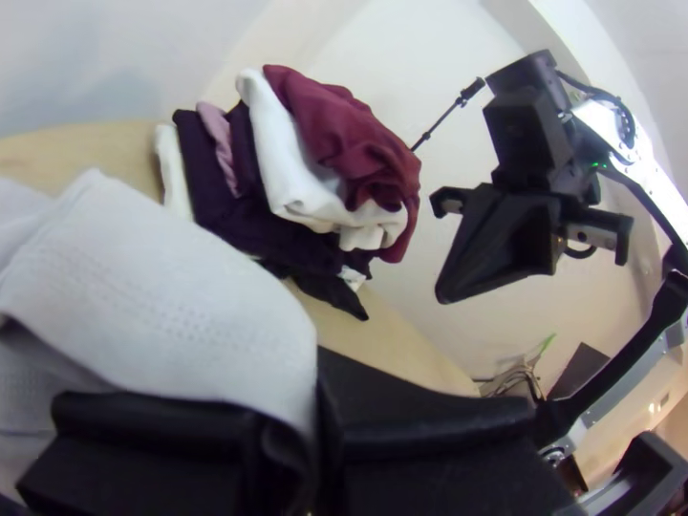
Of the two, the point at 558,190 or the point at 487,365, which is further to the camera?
the point at 487,365

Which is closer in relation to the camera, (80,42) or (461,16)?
(80,42)

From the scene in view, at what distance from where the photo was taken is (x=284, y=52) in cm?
96.4

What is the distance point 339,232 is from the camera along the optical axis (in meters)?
0.340

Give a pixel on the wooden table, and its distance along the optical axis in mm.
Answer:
(75,145), 222 mm

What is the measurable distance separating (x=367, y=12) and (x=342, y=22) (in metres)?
0.163

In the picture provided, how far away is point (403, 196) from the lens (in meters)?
0.330

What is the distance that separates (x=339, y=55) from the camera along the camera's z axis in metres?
1.387

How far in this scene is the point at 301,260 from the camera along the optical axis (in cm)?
34.3

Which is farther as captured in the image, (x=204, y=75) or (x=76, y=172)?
(x=204, y=75)

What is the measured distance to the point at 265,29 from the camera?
27.13 inches

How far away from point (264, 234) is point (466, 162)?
1380 millimetres

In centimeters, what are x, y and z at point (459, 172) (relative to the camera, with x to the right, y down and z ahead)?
(55.0, -39.6, 145.2)

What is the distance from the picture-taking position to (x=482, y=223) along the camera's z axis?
0.583 feet

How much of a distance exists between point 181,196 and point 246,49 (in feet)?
2.137

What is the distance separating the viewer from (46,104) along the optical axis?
9.33 inches

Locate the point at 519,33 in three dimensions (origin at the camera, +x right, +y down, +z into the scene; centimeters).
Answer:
(100.6, -118.4, 128.5)

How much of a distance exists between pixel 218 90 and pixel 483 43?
139.1cm
